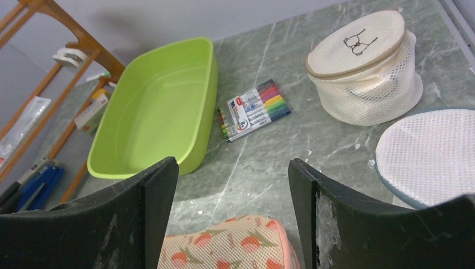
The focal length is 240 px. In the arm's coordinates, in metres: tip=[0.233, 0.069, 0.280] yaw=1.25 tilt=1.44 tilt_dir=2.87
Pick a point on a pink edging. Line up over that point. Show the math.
Pink edging: at (287, 249)
Spot straight below the gripper: (304, 236)
Error right in the image ≈ -0.014 m
Error up in the image ≈ -0.024 m
Image right, in the arm's axes = (cos(yaw), sin(yaw)) = (cos(1.25), sin(1.25)) = (0.315, 0.949)
Image up, in the arm's axes = (-sin(yaw), cos(yaw)) = (-0.949, 0.315)
Move = error right · image right + error up · image up = -0.014 · (0.315, 0.949) + (-0.024) · (-0.949, 0.315) = (0.018, -0.021) m
Target = tip + move = (0.233, 0.069) + (0.018, -0.021) = (0.251, 0.048) m
Length of the move = √(0.018² + (-0.021)²) = 0.028 m
Lined up already (within 0.02 m)? 0.028 ≥ 0.02, so no
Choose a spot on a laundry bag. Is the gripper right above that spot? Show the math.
Laundry bag: at (365, 78)
Spot straight below the gripper: (304, 236)
Error right in the image ≈ 0.127 m
Error up in the image ≈ 0.186 m
Image right, in the arm's axes = (cos(yaw), sin(yaw)) = (cos(1.25), sin(1.25)) = (0.315, 0.949)
Image up, in the arm's axes = (-sin(yaw), cos(yaw)) = (-0.949, 0.315)
Move = error right · image right + error up · image up = 0.127 · (0.315, 0.949) + 0.186 · (-0.949, 0.315) = (-0.137, 0.179) m
Target = tip + move = (0.233, 0.069) + (-0.137, 0.179) = (0.096, 0.248) m
Length of the move = √((-0.137)² + 0.179²) = 0.225 m
Lined up (within 0.02 m)? 0.225 ≥ 0.02, so no
